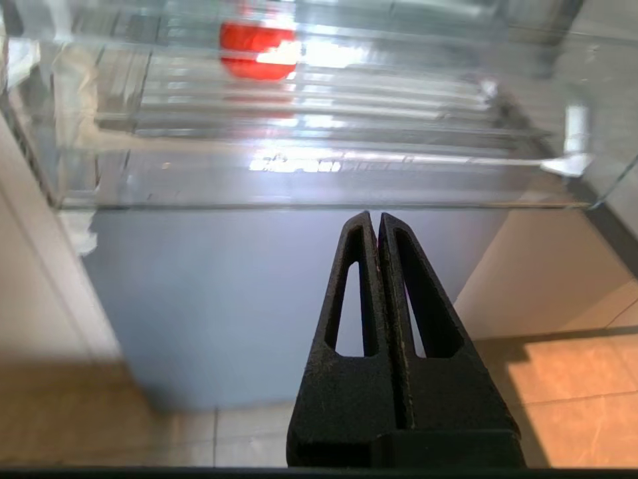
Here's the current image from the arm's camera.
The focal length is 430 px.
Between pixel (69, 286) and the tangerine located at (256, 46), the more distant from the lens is pixel (69, 286).
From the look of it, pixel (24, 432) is 981 mm from the camera.
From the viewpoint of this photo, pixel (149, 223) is 553 mm away.
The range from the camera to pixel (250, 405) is 1047 mm.
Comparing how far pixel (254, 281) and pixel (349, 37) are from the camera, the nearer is pixel (349, 37).
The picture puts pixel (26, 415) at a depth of 1004 mm.
